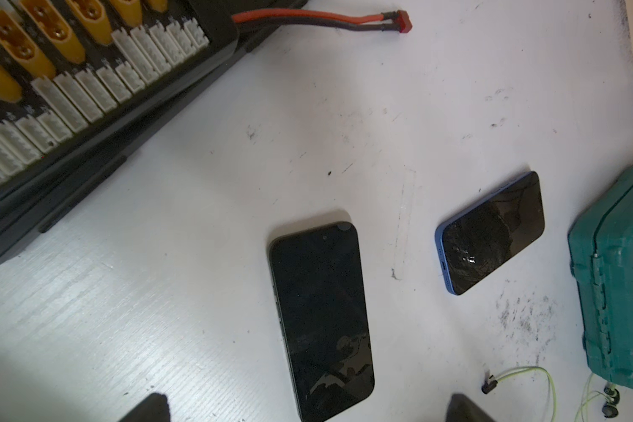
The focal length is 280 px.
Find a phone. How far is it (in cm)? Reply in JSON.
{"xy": [316, 268], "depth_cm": 20.8}
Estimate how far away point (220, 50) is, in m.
0.13
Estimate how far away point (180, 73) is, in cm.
12.7
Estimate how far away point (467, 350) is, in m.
0.30
